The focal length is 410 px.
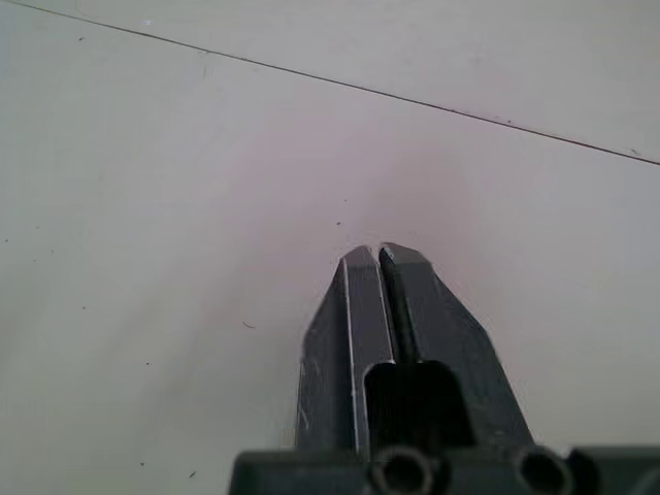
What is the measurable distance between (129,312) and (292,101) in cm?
9.4

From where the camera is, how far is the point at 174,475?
86mm

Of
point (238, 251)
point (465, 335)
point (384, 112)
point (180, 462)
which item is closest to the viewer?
point (465, 335)

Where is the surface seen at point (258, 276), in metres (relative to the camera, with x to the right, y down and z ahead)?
(-0.020, 0.008, 0.110)

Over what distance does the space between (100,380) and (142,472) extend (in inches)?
1.03

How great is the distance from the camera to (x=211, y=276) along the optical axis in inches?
4.41

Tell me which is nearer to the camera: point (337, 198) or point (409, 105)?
point (337, 198)

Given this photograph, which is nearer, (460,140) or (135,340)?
(135,340)

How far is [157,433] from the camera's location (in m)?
0.091

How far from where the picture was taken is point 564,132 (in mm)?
131

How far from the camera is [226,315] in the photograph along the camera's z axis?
0.105 metres

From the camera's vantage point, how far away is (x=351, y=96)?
0.152 meters

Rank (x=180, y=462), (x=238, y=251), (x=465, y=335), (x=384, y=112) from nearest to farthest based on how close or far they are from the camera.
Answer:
(x=465, y=335) < (x=180, y=462) < (x=238, y=251) < (x=384, y=112)

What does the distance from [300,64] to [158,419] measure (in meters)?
0.139

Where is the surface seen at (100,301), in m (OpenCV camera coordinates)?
(-0.064, 0.015, 0.111)

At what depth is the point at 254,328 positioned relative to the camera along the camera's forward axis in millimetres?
102

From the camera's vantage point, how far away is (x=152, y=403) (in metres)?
0.095

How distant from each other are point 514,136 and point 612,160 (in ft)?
0.096

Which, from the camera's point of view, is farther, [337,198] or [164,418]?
[337,198]

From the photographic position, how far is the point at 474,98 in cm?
14.5

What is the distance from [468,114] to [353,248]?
0.073 metres

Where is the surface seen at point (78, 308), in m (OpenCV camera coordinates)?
(-0.070, 0.017, 0.111)
